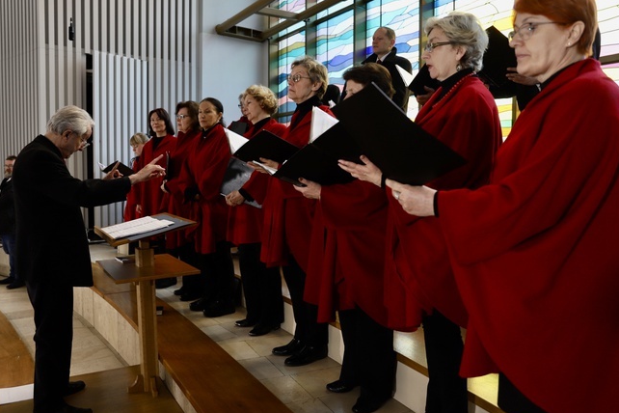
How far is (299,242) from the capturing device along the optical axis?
104 inches

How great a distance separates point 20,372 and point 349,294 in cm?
252

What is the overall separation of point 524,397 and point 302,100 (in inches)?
71.3

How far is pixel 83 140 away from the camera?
249 cm

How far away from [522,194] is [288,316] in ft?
7.65

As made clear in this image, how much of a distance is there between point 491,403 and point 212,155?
2.49 m

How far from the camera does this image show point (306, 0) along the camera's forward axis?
7550 mm

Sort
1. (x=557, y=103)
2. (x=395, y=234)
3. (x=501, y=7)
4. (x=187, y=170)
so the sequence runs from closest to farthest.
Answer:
(x=557, y=103) < (x=395, y=234) < (x=187, y=170) < (x=501, y=7)

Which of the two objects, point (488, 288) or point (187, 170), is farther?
point (187, 170)

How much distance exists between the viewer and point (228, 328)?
3.36 metres

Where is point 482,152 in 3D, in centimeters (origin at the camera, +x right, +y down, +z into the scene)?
(52, -16, 162)

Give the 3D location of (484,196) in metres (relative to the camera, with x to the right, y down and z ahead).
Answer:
(0.37, -0.02, 1.14)

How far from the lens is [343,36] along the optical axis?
270 inches

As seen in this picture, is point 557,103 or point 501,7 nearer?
point 557,103

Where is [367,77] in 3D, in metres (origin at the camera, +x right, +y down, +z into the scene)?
(0.23, -0.50, 2.08)

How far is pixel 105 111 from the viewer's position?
6830 millimetres

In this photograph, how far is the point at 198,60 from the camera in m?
7.90

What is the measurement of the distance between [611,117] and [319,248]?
1.47m

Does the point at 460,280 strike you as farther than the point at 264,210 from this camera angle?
No

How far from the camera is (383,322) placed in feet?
6.74

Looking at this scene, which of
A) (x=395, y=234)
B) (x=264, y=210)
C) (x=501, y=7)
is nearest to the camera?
(x=395, y=234)

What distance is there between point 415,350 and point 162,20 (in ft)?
21.9

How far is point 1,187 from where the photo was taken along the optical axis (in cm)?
634
